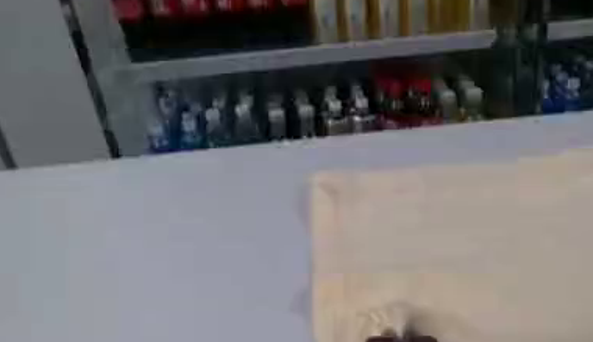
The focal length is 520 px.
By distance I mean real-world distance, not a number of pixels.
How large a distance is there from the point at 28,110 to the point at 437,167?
72.24 inches

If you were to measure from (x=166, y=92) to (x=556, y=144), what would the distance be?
1249 mm

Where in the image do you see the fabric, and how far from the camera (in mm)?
(587, 253), 308 mm

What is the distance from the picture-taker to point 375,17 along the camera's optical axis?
4.054 feet

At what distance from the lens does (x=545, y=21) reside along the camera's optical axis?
3.676 feet

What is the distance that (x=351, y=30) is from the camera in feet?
4.075

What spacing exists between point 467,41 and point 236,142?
0.619m

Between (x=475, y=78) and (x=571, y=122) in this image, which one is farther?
(x=475, y=78)

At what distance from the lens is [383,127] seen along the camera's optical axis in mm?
1324

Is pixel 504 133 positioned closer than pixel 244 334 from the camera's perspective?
No

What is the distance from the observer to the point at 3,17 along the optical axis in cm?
183.1

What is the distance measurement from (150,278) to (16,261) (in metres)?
0.114

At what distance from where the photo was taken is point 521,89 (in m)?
1.189

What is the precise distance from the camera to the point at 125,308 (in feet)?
1.079

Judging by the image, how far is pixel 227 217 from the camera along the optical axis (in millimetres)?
414

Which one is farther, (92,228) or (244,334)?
(92,228)

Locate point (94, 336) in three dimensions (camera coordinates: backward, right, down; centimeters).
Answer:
(-30.9, -11.5, 9.6)

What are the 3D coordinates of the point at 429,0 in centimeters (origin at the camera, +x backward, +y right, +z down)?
(-122.2, 31.9, -40.1)
